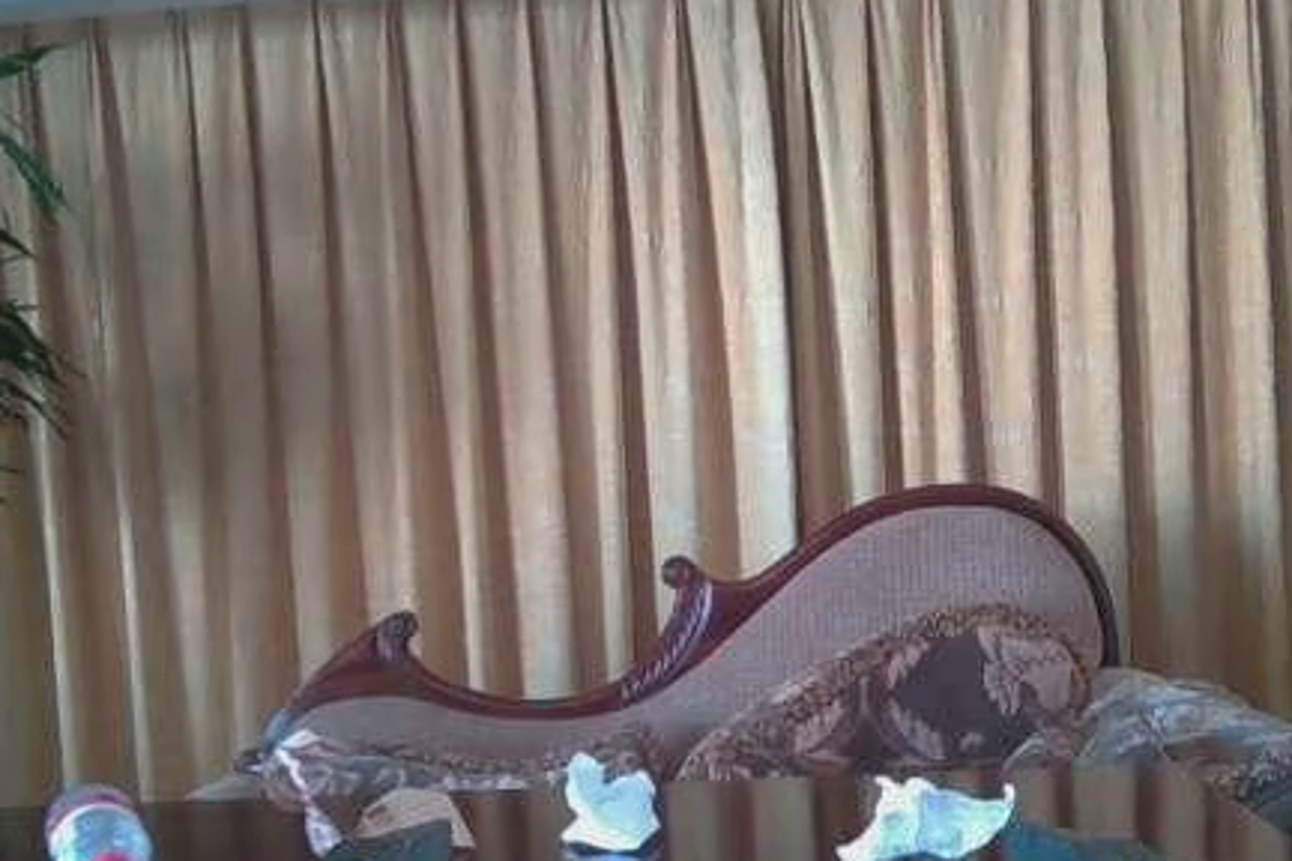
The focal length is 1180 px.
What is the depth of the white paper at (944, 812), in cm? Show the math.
Actual span ≈ 9.7 cm
Edges: (870, 826), (1011, 801)
Apparent span = √((1011 − 870)² + (826 − 801)²) = 143 px
Depth = focal length × actual span ÷ apparent span = 1180 × 9.7 ÷ 143 = 80.0 cm
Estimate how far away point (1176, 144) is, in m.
2.694
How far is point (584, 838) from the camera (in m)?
0.883
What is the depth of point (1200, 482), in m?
2.743
